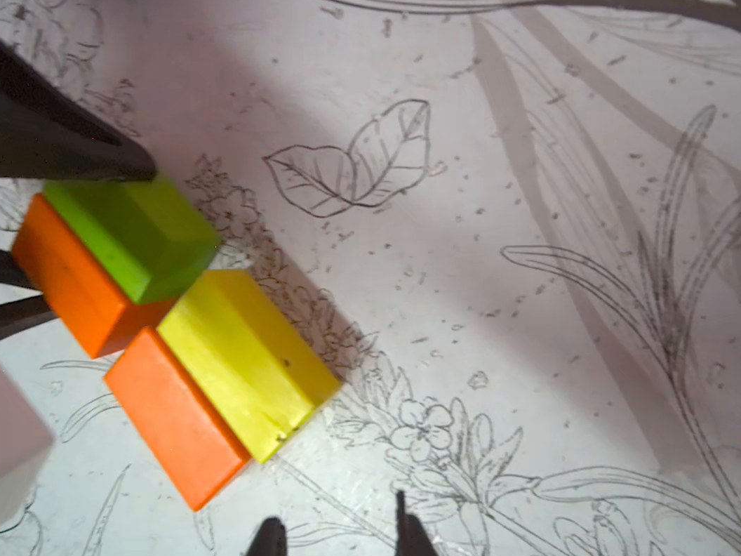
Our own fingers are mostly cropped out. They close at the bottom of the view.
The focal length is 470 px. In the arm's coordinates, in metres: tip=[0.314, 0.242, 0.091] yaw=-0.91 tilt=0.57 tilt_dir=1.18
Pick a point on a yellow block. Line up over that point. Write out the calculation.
Yellow block: at (244, 352)
Spot straight below the gripper: (408, 428)
Gap right in the image ~ -0.051 m
Gap up in the image ~ 0.027 m
Image right, in the arm's axes = (cos(yaw), sin(yaw)) = (cos(-0.91), sin(-0.91)) = (0.614, -0.790)
Image up, in the arm's axes = (-sin(yaw), cos(yaw)) = (0.790, 0.614)
Move = gap right * image right + gap up * image up = -0.051 * (0.614, -0.790) + 0.027 * (0.790, 0.614) = (-0.010, 0.057) m
Goal = tip + move = (0.314, 0.242) + (-0.010, 0.057) = (0.304, 0.299) m
Distance to move = sqrt((-0.010)**2 + 0.057**2) = 0.058 m
Lined up to begin with (within 0.02 m)? 0.058 >= 0.02, so no
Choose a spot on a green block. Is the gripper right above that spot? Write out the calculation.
Green block: at (136, 224)
Spot straight below the gripper: (408, 428)
Gap right in the image ~ -0.092 m
Gap up in the image ~ 0.069 m
Image right, in the arm's axes = (cos(yaw), sin(yaw)) = (cos(-0.91), sin(-0.91)) = (0.614, -0.790)
Image up, in the arm's axes = (-sin(yaw), cos(yaw)) = (0.790, 0.614)
Move = gap right * image right + gap up * image up = -0.092 * (0.614, -0.790) + 0.069 * (0.790, 0.614) = (-0.002, 0.115) m
Goal = tip + move = (0.314, 0.242) + (-0.002, 0.115) = (0.312, 0.357) m
Distance to move = sqrt((-0.002)**2 + 0.115**2) = 0.115 m
Lined up (within 0.02 m)? 0.115 >= 0.02, so no
